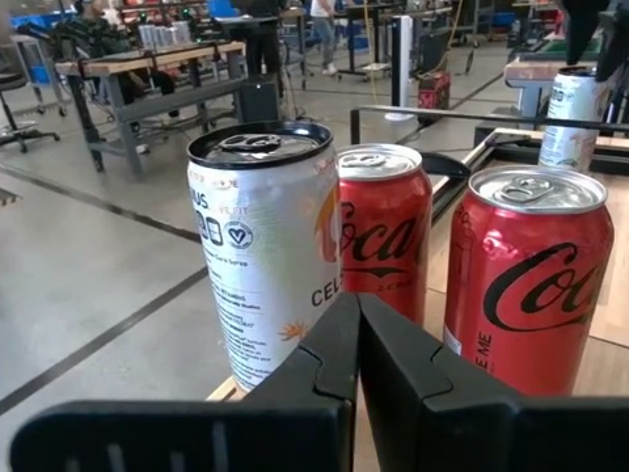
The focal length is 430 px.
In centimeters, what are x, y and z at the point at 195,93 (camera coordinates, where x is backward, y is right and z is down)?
(-339.5, -94.5, -113.2)

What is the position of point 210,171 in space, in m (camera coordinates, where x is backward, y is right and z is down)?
(-0.144, -0.035, -0.022)

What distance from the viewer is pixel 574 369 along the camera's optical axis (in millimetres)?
196

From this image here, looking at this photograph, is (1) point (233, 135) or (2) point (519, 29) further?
(2) point (519, 29)

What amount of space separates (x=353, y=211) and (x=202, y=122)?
4.012m

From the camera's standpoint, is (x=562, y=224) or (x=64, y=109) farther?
(x=64, y=109)

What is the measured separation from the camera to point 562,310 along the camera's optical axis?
0.171 meters

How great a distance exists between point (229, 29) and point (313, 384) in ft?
13.388

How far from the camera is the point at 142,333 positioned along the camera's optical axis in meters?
1.704

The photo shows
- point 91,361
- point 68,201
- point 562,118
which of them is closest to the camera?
point 562,118

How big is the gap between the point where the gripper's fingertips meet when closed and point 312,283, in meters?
0.055

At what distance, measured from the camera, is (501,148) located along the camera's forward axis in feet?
2.216

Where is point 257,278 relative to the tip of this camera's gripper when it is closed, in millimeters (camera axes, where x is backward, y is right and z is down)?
(-47, -32, -4)

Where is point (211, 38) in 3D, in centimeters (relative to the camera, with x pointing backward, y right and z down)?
(-358.1, -86.6, -165.8)

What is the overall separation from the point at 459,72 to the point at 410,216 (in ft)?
19.702

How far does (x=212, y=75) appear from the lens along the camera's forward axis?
368.0 cm

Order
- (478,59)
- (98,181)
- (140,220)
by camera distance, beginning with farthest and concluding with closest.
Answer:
(478,59)
(98,181)
(140,220)

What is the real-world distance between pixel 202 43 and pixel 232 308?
369.4cm

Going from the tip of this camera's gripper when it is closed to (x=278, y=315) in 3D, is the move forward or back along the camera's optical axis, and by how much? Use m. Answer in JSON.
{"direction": "forward", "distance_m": 0.055}

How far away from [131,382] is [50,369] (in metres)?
0.352

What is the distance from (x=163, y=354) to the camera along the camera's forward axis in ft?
5.201

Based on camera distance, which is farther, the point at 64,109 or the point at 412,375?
the point at 64,109

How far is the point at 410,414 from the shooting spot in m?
0.064

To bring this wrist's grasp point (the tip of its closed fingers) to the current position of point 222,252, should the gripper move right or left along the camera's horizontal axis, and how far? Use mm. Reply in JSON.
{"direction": "left", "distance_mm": 45}

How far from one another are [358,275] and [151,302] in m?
1.848

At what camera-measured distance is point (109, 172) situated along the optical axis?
351.5 cm

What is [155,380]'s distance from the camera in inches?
58.04
